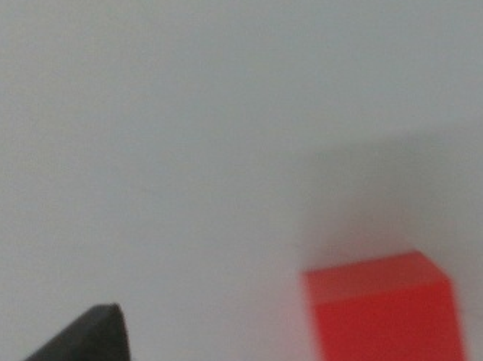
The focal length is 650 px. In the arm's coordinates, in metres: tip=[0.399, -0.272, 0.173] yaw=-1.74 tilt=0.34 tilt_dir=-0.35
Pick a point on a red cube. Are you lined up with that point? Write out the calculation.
Red cube: pixel (391, 341)
Where the gripper would land: (308, 240)
Gap right in the picture: about 0.021 m
Gap up in the picture: about -0.025 m
Picture right, in the arm's axes = (cos(yaw), sin(yaw)) = (cos(-1.74), sin(-1.74)) = (-0.168, -0.986)
Picture up, in the arm's axes = (-sin(yaw), cos(yaw)) = (0.986, -0.168)
Move = gap right * picture right + gap up * picture up = 0.021 * (-0.168, -0.986) + (-0.025) * (0.986, -0.168) = (-0.028, -0.017) m
New position = tip + move = (0.399, -0.272) + (-0.028, -0.017) = (0.371, -0.289) m
Length of the move = sqrt((-0.028)^2 + (-0.017)^2) = 0.033 m
Lined up (within 0.02 m)? 0.033 >= 0.02, so no
